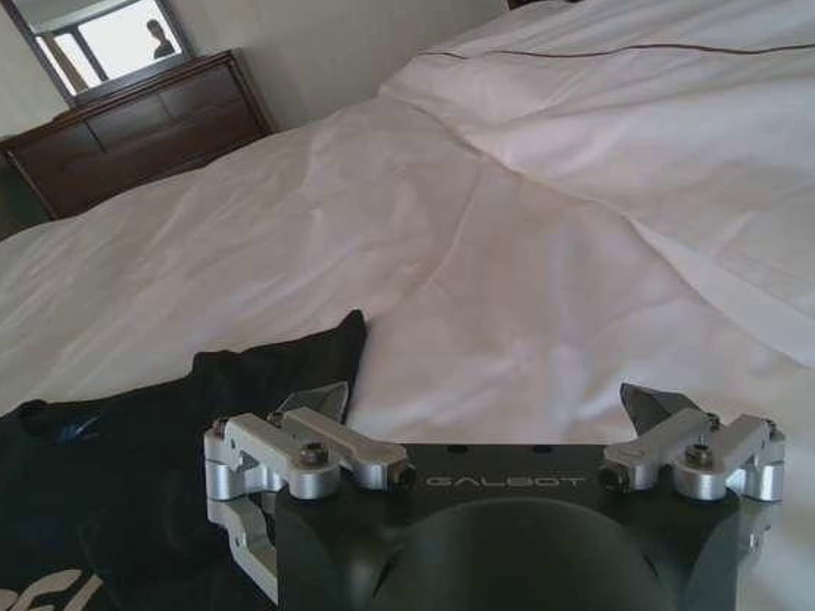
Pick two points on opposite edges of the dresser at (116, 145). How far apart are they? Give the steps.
Actual span ≈ 115.0 cm
Edge pixels: (27, 182), (252, 90)
Apparent span = sqrt((252 - 27)^2 + (182 - 90)^2) = 243 px
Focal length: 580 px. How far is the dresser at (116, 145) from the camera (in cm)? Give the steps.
Distance = focal length * actual span / apparent span = 580 * 115.0 / 243 = 274.5 cm
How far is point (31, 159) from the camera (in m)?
2.71
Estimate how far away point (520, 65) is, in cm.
76.0
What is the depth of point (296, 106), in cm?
338.8
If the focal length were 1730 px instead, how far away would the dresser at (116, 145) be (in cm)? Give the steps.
Distance = focal length * actual span / apparent span = 1730 * 115.0 / 243 = 818.7 cm
